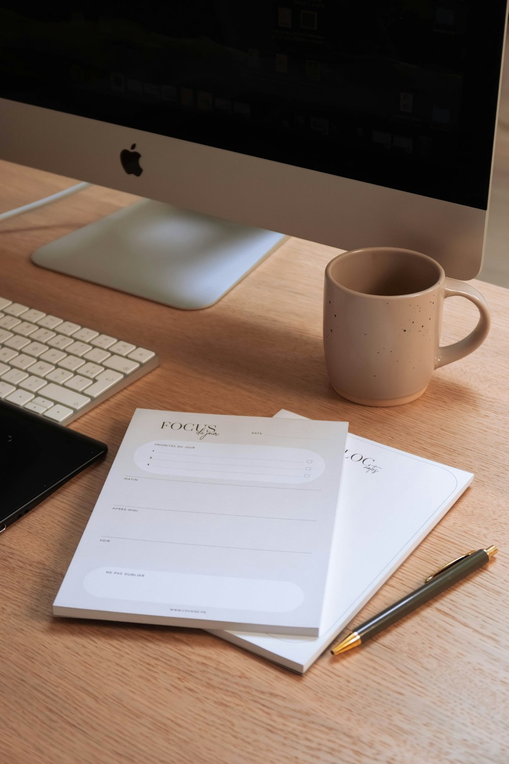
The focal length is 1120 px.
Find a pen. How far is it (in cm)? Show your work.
Position in the image: (417, 597)
Edge pixels: (332, 653), (495, 546)
Size in pixels = √((495 - 332)² + (653 - 546)²) = 195 px
Physical size ≈ 10.8 cm
Distance from the camera = focal length · physical size / size in pixels = 1120 · 10.8 / 195 = 62.0 cm
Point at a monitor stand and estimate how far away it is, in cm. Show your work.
Position in the image: (160, 254)
Edge pixels: (34, 252), (267, 254)
Size in pixels = √((267 - 34)² + (254 - 252)²) = 233 px
Physical size ≈ 19.9 cm
Distance from the camera = focal length · physical size / size in pixels = 1120 · 19.9 / 233 = 95.7 cm
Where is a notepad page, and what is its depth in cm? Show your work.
Position in the image: (211, 524)
Edge pixels: (58, 593), (339, 478)
Size in pixels = √((339 - 58)² + (593 - 478)²) = 304 px
Physical size ≈ 17.7 cm
Distance from the camera = focal length · physical size / size in pixels = 1120 · 17.7 / 304 = 65.2 cm
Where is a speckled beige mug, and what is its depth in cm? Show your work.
Position in the image: (389, 323)
Edge pixels: (363, 403), (414, 251)
Size in pixels = √((414 - 363)² + (403 - 251)²) = 160 px
Physical size ≈ 10.6 cm
Distance from the camera = focal length · physical size / size in pixels = 1120 · 10.6 / 160 = 74.2 cm
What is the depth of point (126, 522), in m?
0.660
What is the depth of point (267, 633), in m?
0.599
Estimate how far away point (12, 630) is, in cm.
61.5
